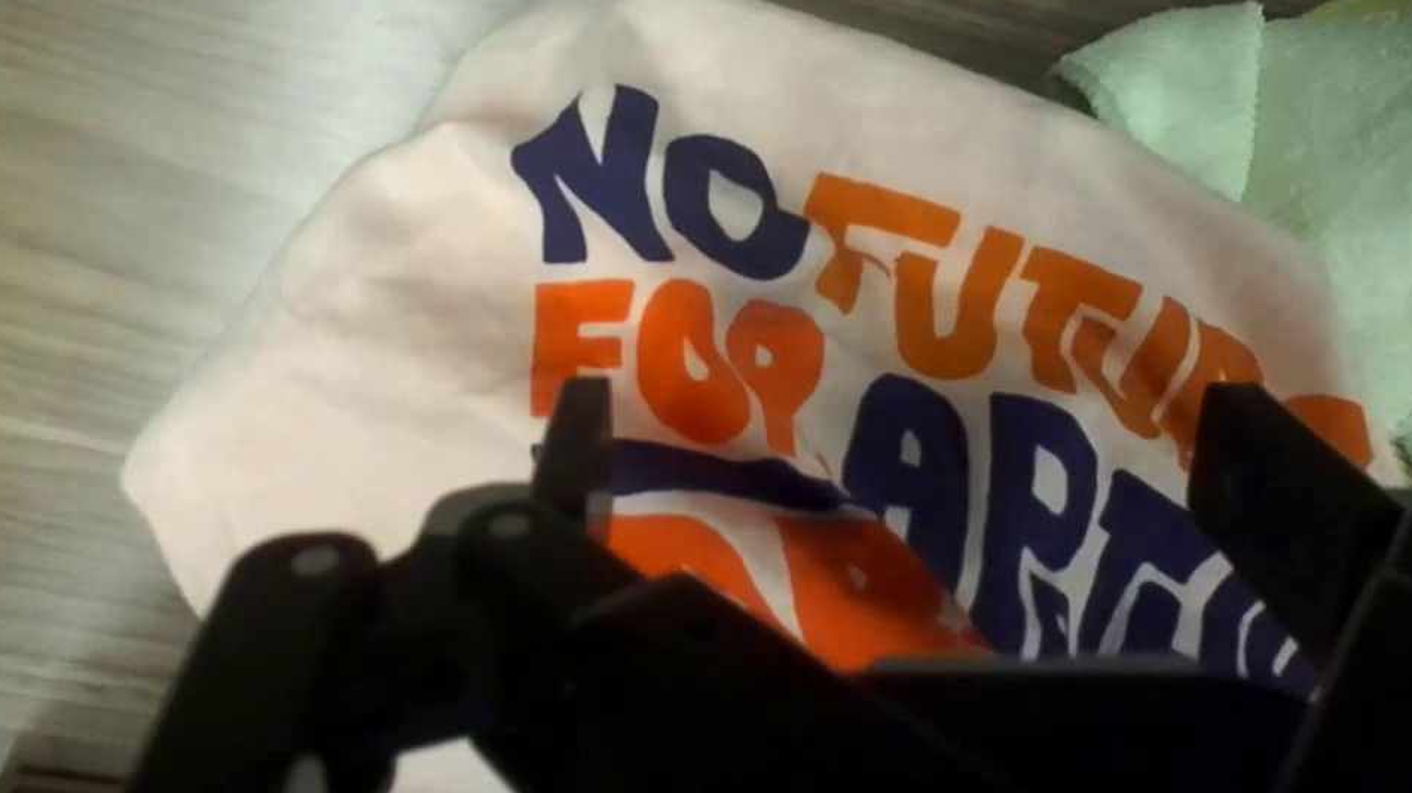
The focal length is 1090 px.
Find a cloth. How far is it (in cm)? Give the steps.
Pixel: (904, 296)
Edge pixels: (266, 276), (1343, 376)
Size in the image = sqrt((1343 - 266)^2 + (376 - 276)^2) = 1082 px
Actual size ≈ 21.4 cm
Distance from the camera = focal length * actual size / size in the image = 1090 * 21.4 / 1082 = 21.6 cm
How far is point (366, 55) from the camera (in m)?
0.254
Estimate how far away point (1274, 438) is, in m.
0.139
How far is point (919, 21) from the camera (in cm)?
25.4
